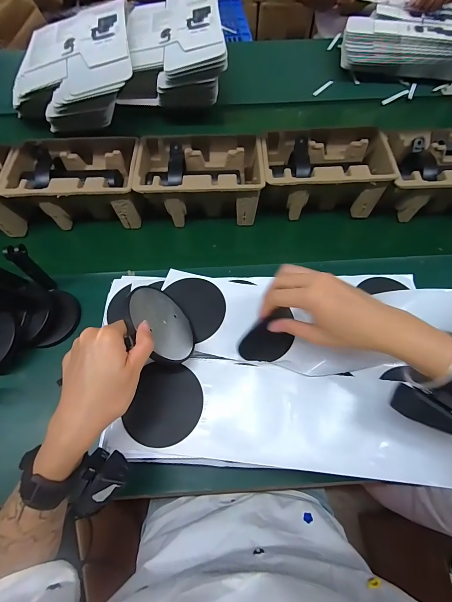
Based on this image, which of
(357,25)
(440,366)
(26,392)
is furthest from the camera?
(357,25)

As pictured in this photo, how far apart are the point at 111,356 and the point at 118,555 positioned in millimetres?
591

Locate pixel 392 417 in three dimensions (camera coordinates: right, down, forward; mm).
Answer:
(195, 137, 349)

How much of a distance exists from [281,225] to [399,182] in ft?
0.708

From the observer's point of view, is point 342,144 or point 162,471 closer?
point 162,471

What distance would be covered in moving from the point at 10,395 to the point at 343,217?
0.673 m

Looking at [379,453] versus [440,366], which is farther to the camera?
[379,453]

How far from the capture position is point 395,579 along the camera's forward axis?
0.819 m

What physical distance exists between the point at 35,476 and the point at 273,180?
50.1cm

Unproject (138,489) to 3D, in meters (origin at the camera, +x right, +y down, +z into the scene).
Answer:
(-0.116, 0.250, 0.394)

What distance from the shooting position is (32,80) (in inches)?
27.56

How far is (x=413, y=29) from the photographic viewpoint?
0.789 m

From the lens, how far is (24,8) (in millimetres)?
1320

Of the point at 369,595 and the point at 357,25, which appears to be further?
the point at 357,25

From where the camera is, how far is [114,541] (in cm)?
62.6

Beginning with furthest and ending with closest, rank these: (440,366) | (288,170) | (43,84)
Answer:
(43,84) > (288,170) > (440,366)

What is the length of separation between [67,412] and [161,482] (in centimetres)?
21.2

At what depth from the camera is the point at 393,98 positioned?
0.792 meters

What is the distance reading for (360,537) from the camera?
952 millimetres

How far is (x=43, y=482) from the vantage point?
10.39 inches

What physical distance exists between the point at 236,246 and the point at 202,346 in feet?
0.995

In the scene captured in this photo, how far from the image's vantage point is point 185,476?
40.7 centimetres

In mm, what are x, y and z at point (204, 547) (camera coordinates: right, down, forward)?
(-30, 334, 402)
